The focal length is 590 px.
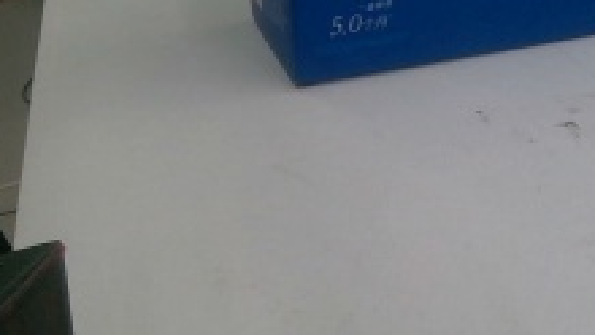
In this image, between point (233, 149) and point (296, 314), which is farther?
point (233, 149)

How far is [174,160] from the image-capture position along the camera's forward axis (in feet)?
0.861

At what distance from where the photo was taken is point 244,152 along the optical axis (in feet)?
0.853

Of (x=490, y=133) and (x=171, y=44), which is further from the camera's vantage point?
(x=171, y=44)

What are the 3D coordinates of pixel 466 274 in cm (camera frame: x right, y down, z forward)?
(5.5, 3.5, 19.0)

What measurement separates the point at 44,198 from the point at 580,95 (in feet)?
0.777

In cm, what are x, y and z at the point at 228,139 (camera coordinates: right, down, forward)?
(-3.1, -1.2, 26.9)

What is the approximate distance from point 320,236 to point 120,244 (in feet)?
0.256

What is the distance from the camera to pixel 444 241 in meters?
0.202

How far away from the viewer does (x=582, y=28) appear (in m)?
0.314

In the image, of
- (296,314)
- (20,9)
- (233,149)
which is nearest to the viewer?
(296,314)

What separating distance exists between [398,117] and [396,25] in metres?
0.052

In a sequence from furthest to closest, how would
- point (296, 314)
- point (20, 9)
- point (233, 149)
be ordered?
point (20, 9)
point (233, 149)
point (296, 314)

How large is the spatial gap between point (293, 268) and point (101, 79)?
0.182m

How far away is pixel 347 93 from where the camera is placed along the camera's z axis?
0.937 feet

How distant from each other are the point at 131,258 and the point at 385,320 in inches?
3.90

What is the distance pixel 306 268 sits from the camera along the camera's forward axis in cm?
20.3

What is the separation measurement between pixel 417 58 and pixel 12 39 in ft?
6.645

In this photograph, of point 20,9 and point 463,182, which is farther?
point 20,9

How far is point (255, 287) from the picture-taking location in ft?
0.657

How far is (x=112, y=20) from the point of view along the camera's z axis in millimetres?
386

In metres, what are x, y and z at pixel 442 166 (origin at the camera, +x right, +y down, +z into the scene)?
(0.057, 0.000, 0.235)

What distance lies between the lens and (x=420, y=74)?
0.292 metres
